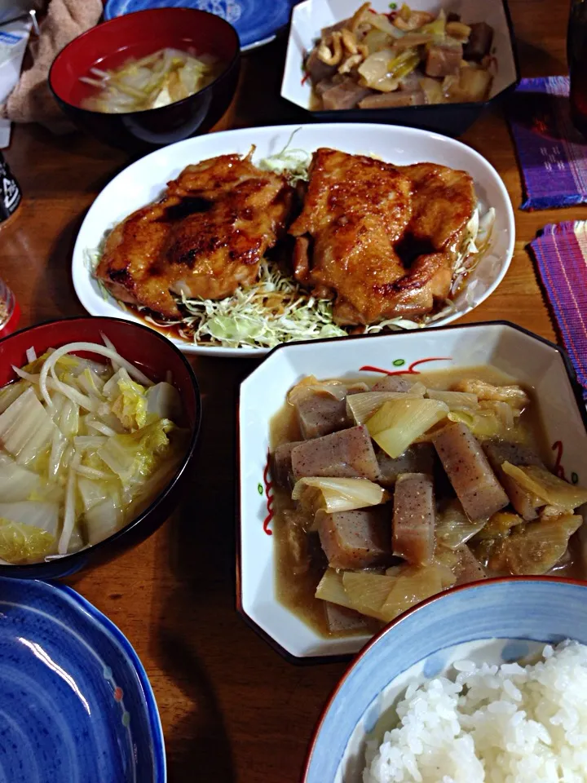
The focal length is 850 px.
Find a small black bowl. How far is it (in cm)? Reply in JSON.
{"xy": [139, 46], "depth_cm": 60.6}
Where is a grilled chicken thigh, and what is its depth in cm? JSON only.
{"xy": [197, 235], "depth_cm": 49.1}
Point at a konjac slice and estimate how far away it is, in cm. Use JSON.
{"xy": [470, 471], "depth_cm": 37.3}
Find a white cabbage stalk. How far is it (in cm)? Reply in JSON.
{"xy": [342, 493], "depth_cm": 37.7}
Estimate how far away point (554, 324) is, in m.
0.47
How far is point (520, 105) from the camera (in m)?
0.57
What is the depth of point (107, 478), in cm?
39.5
